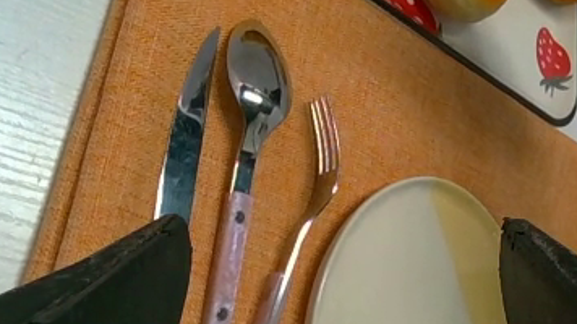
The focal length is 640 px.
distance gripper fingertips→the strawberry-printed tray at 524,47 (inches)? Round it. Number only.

17

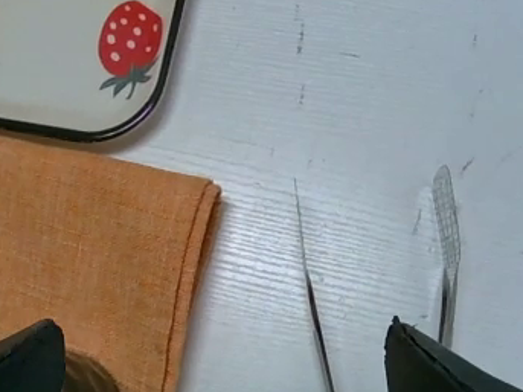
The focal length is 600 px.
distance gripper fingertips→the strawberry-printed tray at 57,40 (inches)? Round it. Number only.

12

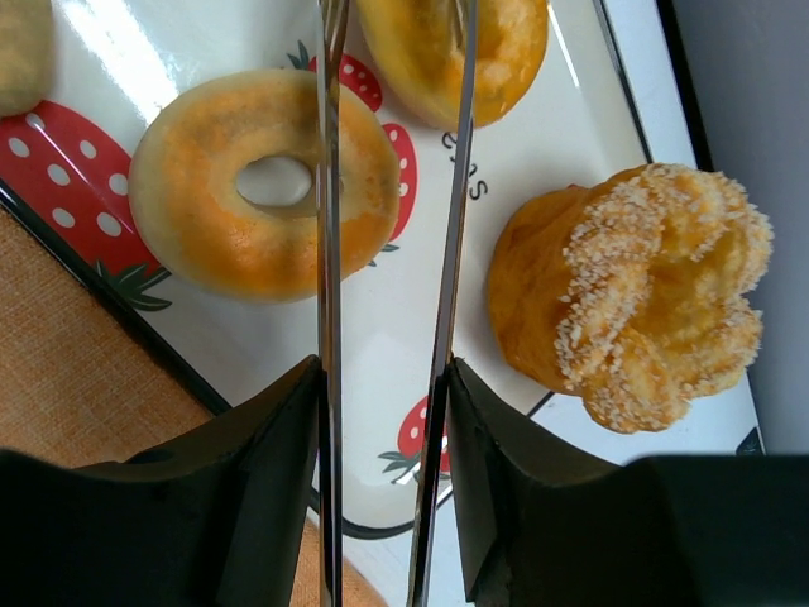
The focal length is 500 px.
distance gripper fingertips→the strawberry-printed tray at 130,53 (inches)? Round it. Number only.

6

